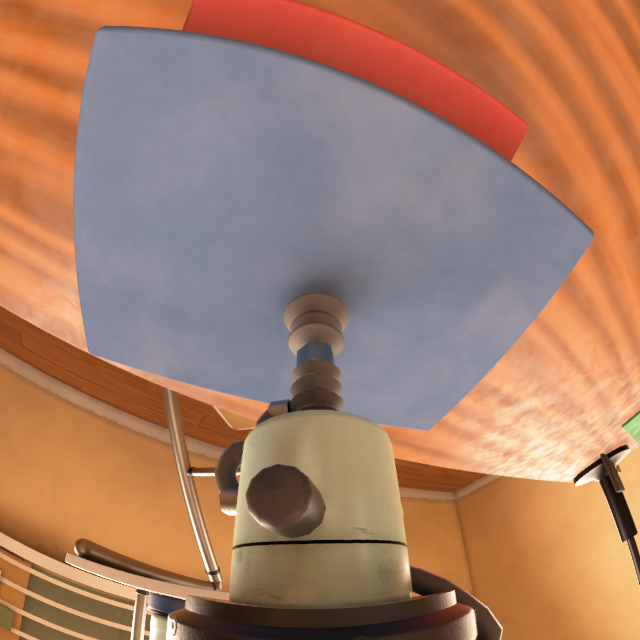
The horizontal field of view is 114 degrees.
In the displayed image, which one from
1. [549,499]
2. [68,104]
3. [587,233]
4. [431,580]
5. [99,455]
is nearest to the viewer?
[431,580]

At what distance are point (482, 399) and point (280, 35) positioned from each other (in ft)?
1.333

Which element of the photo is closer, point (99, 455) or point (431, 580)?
point (431, 580)

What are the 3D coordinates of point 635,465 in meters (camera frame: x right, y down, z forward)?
(2.213, 1.020, 1.312)

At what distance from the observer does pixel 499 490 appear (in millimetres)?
2276

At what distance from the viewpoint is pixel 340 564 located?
0.146 feet

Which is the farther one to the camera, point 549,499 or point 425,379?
point 549,499

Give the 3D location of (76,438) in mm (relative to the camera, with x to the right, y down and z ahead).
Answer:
(-1379, 671, 1377)

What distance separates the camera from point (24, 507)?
92.9cm

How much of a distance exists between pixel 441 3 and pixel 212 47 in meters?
0.161

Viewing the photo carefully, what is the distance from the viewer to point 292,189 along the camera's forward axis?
0.331ft

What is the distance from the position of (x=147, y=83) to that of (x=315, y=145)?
0.060m

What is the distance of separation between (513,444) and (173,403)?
3.198 feet

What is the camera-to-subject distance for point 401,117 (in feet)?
0.280

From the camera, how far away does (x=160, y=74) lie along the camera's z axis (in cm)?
7.2

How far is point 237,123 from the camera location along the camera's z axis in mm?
85

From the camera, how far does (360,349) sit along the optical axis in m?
0.148

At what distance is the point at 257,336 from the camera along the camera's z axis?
0.141 meters

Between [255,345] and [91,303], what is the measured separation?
8.3 centimetres

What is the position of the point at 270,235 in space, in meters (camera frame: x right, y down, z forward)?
(-0.018, -0.030, 0.111)

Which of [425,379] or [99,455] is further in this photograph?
[99,455]

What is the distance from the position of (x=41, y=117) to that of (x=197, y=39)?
0.198 metres

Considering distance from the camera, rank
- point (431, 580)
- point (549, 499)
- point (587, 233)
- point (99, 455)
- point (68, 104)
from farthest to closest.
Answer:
point (549, 499), point (99, 455), point (68, 104), point (587, 233), point (431, 580)
